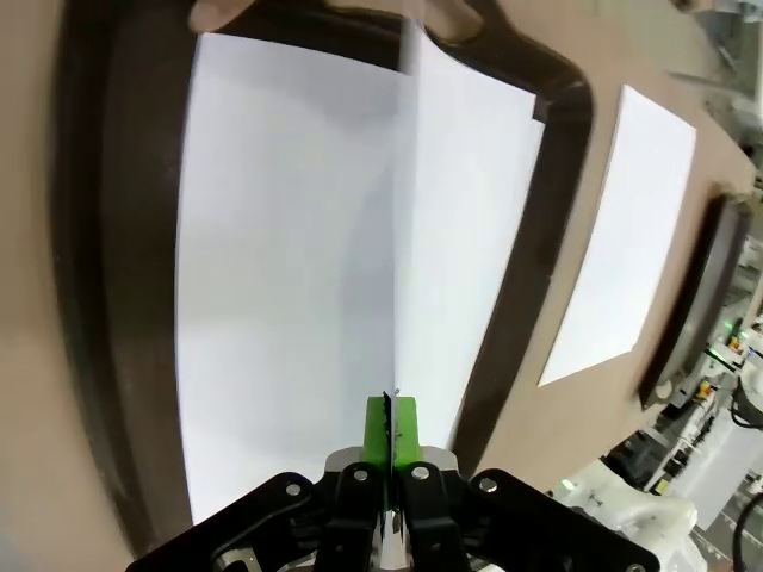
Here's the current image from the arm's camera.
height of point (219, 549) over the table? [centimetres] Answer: Its height is 13.8cm.
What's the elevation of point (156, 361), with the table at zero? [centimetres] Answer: Its height is 0.0cm.
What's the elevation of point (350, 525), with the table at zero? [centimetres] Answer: Its height is 14.6cm.
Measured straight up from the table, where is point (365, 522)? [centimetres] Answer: It's 14.6cm up.
